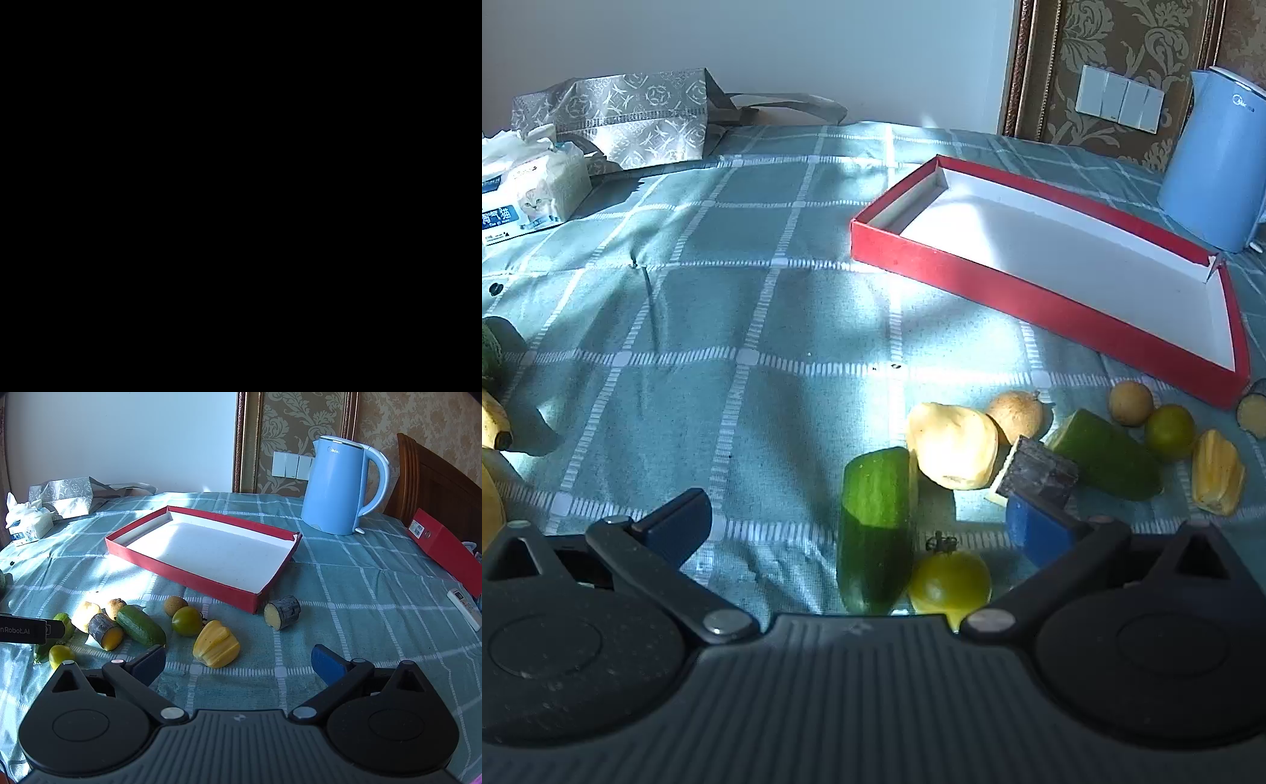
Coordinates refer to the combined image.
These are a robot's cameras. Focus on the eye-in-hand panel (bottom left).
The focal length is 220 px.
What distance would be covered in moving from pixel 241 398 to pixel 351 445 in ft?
1.298

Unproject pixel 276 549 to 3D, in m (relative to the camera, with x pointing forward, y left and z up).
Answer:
(0.403, -0.069, 0.079)

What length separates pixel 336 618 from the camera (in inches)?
11.49

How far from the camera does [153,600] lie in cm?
30.1

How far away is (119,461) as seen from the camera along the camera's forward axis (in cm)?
67.6

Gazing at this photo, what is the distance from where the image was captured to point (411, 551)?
48.3 centimetres

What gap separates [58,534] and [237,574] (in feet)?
1.738

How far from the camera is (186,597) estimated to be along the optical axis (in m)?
0.310

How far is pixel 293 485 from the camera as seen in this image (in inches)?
28.26

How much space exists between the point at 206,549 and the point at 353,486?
1.176 feet

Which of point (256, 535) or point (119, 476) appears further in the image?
point (119, 476)

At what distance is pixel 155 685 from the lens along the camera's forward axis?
0.206 metres

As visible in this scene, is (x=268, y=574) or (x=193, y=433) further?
(x=193, y=433)

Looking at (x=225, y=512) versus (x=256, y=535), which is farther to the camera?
(x=225, y=512)

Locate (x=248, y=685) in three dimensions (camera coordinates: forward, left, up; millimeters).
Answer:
(215, -11, -94)

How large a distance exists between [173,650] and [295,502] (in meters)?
0.572

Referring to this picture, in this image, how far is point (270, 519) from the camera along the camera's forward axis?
1.706ft
